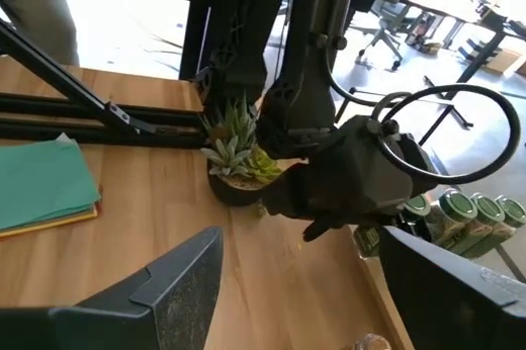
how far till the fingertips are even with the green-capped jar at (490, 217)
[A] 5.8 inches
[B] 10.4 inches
B
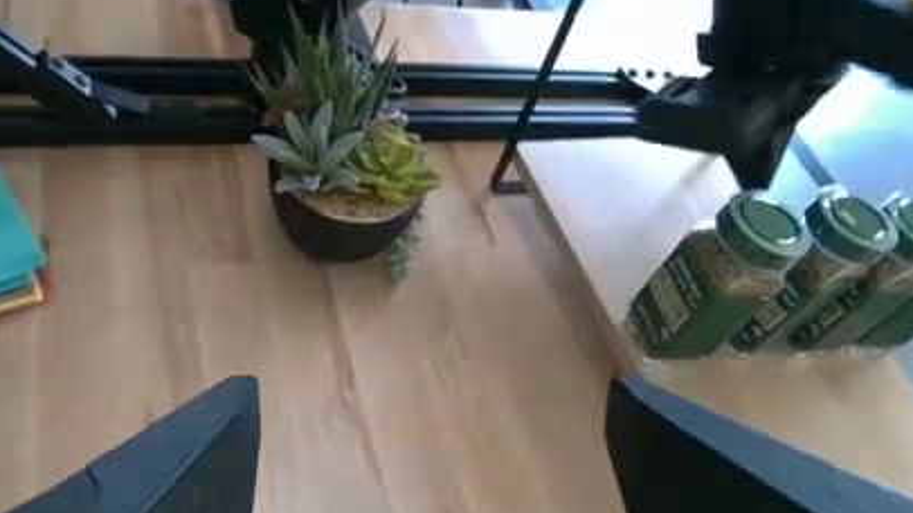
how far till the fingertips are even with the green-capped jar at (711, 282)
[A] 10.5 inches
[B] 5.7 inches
A
